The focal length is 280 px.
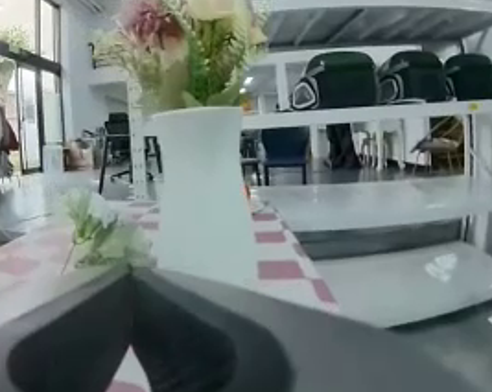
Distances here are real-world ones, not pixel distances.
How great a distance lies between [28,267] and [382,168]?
4.495m

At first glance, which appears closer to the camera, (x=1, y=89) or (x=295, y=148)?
(x=295, y=148)

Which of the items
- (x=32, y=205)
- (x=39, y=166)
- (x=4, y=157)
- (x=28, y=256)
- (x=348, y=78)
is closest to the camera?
(x=28, y=256)

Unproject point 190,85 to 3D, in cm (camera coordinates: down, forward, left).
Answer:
(-7.8, 18.7, 3.6)

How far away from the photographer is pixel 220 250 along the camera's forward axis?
219 mm

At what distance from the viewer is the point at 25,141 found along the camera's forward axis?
4.015 meters

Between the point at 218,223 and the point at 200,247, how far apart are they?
0.023m

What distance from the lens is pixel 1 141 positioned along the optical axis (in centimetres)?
298.7

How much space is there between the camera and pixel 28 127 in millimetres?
4091

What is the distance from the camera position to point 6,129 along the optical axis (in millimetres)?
3062

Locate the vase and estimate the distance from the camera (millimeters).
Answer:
[202, 190], 213 millimeters

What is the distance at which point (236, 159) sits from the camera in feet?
0.742

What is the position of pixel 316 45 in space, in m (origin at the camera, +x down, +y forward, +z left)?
(-0.834, 1.529, -0.452)

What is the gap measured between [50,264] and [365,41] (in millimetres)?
1827

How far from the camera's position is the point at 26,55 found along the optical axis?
12.084ft

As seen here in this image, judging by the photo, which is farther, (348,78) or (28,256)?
(348,78)

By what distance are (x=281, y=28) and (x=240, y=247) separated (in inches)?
49.81

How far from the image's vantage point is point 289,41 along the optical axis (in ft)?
4.713
